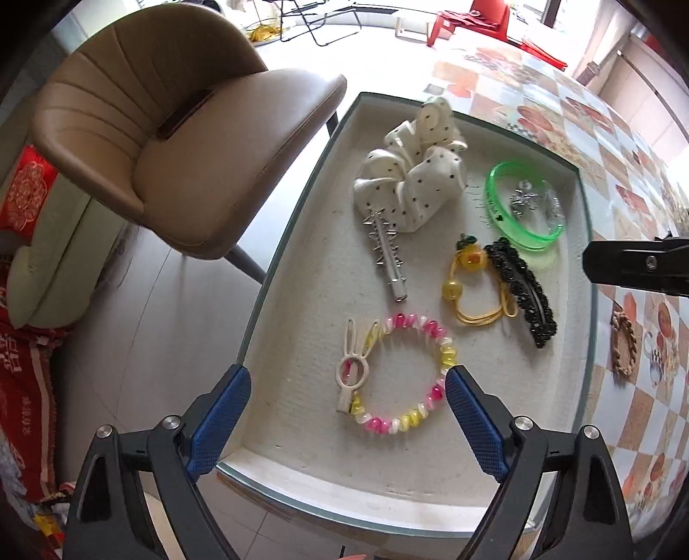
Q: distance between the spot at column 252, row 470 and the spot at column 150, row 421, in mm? Roughly 984 mm
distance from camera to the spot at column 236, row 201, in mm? Roughly 356 mm
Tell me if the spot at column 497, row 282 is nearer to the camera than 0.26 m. Yes
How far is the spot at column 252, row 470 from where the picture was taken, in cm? Roughly 12.8 cm
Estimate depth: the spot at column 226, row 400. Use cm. Roughly 7.9 cm
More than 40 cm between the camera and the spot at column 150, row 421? Yes
